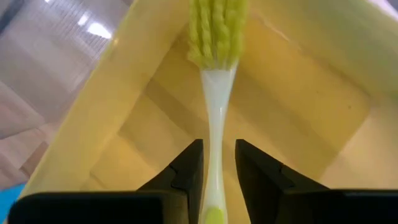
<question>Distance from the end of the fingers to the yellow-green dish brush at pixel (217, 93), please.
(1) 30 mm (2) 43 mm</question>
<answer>(2) 43 mm</answer>
